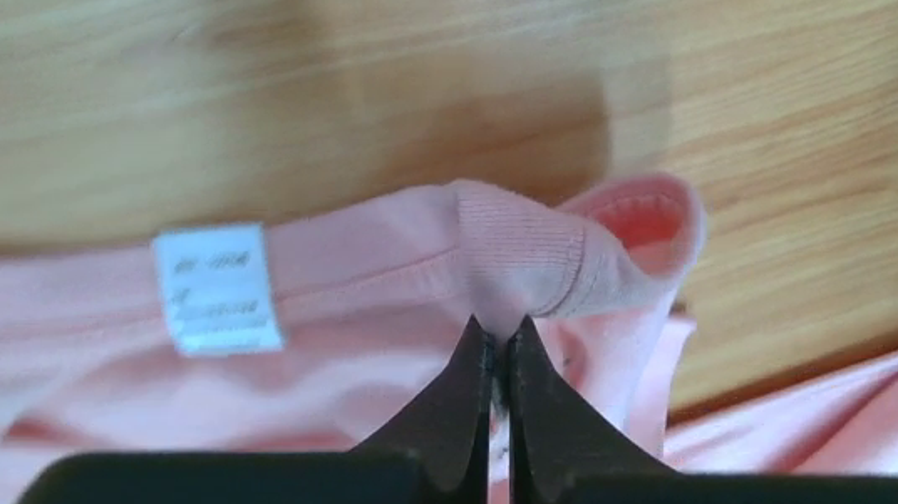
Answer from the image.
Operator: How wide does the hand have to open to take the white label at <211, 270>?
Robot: 2.4 cm, roughly.
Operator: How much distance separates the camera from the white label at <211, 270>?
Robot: It's 15.3 cm away.
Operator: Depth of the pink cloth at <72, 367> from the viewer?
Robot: About 15.5 cm from the camera.
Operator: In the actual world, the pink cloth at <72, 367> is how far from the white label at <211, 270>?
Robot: Estimated: 4.2 cm.
